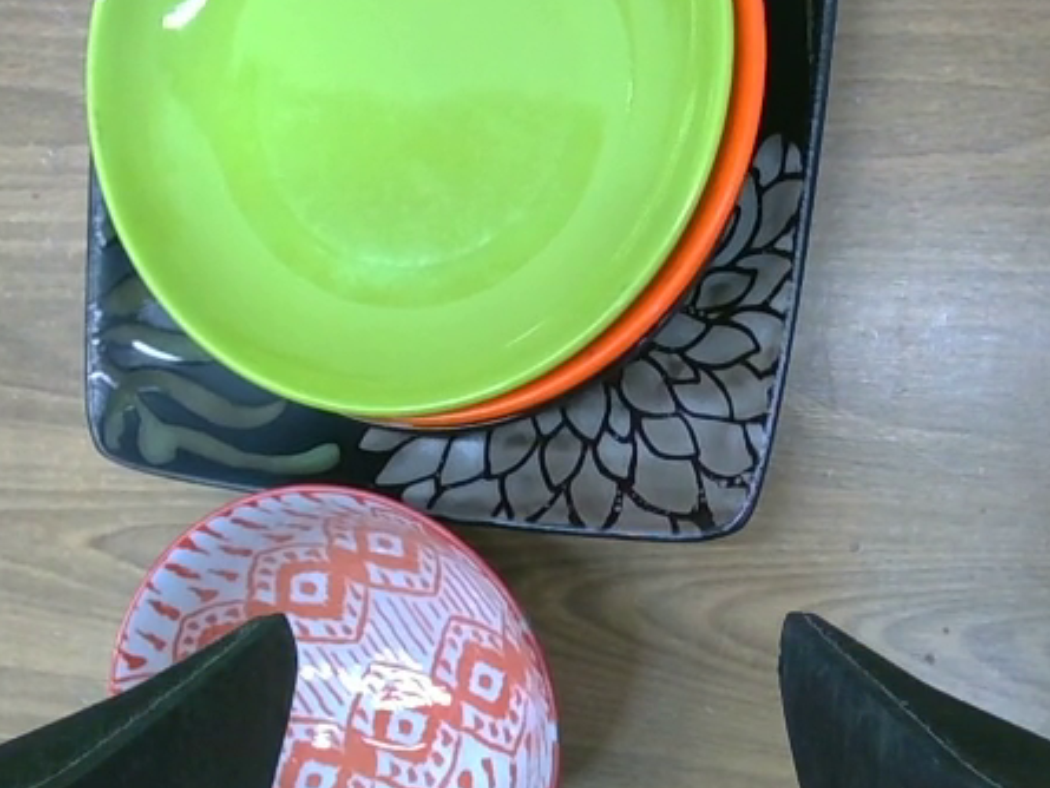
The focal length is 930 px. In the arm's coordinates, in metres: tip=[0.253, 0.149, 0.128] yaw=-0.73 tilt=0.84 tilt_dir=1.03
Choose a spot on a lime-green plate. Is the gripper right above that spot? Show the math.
Lime-green plate: pixel (399, 171)
Spot straight below the gripper: (632, 564)
Error right in the image ~ -0.047 m
Error up in the image ~ 0.098 m
Image right, in the arm's axes = (cos(yaw), sin(yaw)) = (cos(-0.73), sin(-0.73)) = (0.745, -0.667)
Image up, in the arm's axes = (-sin(yaw), cos(yaw)) = (0.667, 0.745)
Move = error right * image right + error up * image up = -0.047 * (0.745, -0.667) + 0.098 * (0.667, 0.745) = (0.030, 0.104) m
Target = tip + move = (0.253, 0.149) + (0.030, 0.104) = (0.283, 0.253) m
Distance to move = sqrt(0.030**2 + 0.104**2) = 0.108 m
Lined up (within 0.02 m)? 0.108 >= 0.02, so no
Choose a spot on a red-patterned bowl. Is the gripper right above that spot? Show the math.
Red-patterned bowl: pixel (418, 758)
Spot straight below the gripper: (632, 564)
Error right in the image ~ -0.061 m
Error up in the image ~ -0.056 m
Image right, in the arm's axes = (cos(yaw), sin(yaw)) = (cos(-0.73), sin(-0.73)) = (0.745, -0.667)
Image up, in the arm's axes = (-sin(yaw), cos(yaw)) = (0.667, 0.745)
Move = error right * image right + error up * image up = -0.061 * (0.745, -0.667) + (-0.056) * (0.667, 0.745) = (-0.083, -0.001) m
Target = tip + move = (0.253, 0.149) + (-0.083, -0.001) = (0.170, 0.148) m
Distance to move = sqrt((-0.083)**2 + (-0.001)**2) = 0.083 m
Lined up (within 0.02 m)? 0.083 >= 0.02, so no
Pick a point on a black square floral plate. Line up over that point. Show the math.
Black square floral plate: pixel (654, 451)
Spot straight below the gripper: (632, 564)
Error right in the image ~ 0.009 m
Error up in the image ~ 0.031 m
Image right, in the arm's axes = (cos(yaw), sin(yaw)) = (cos(-0.73), sin(-0.73)) = (0.745, -0.667)
Image up, in the arm's axes = (-sin(yaw), cos(yaw)) = (0.667, 0.745)
Move = error right * image right + error up * image up = 0.009 * (0.745, -0.667) + 0.031 * (0.667, 0.745) = (0.027, 0.017) m
Target = tip + move = (0.253, 0.149) + (0.027, 0.017) = (0.280, 0.166) m
Distance to move = sqrt(0.027**2 + 0.017**2) = 0.032 m
Lined up to begin with (within 0.02 m)? 0.032 >= 0.02, so no
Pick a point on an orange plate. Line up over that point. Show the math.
Orange plate: pixel (749, 62)
Spot straight below the gripper: (632, 564)
Error right in the image ~ 0.034 m
Error up in the image ~ 0.109 m
Image right, in the arm's axes = (cos(yaw), sin(yaw)) = (cos(-0.73), sin(-0.73)) = (0.745, -0.667)
Image up, in the arm's axes = (-sin(yaw), cos(yaw)) = (0.667, 0.745)
Move = error right * image right + error up * image up = 0.034 * (0.745, -0.667) + 0.109 * (0.667, 0.745) = (0.098, 0.059) m
Target = tip + move = (0.253, 0.149) + (0.098, 0.059) = (0.351, 0.208) m
Distance to move = sqrt(0.098**2 + 0.059**2) = 0.114 m
Lined up to begin with (within 0.02 m)? 0.114 >= 0.02, so no
